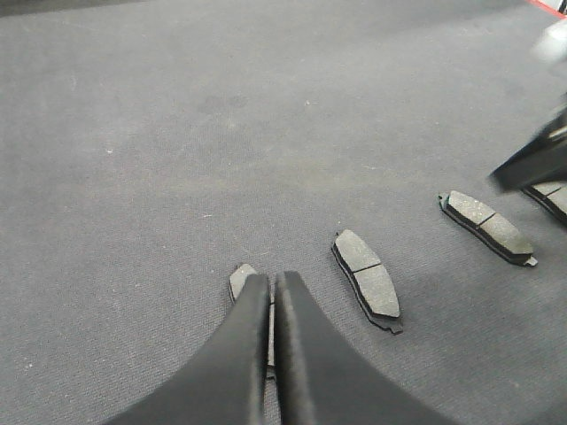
- the spot at pixel x=395, y=41 camera depth: 770mm
- the spot at pixel x=221, y=261 ↔ the spot at pixel x=296, y=178 distance: 143mm
- estimated 3D distance, the spot at pixel x=562, y=131 to the spot at pixel x=395, y=41: 479mm
- shallower of the spot at pixel x=221, y=261 and the spot at pixel x=296, y=178: the spot at pixel x=221, y=261
- farther one between the spot at pixel x=120, y=215 and the spot at pixel x=562, y=131: the spot at pixel x=120, y=215
- depth to the spot at pixel x=410, y=319: 394mm
- measured depth of the spot at pixel x=71, y=185: 490mm
